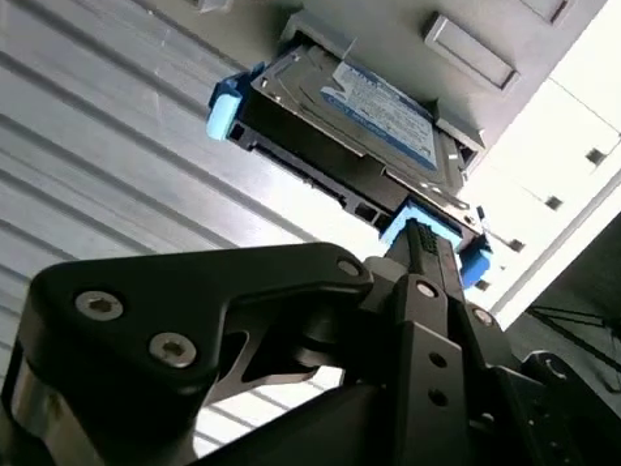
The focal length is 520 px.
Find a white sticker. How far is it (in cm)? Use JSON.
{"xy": [367, 98], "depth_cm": 24.4}
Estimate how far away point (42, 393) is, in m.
0.074
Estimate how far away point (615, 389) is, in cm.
145.3
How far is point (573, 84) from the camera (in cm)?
31.2
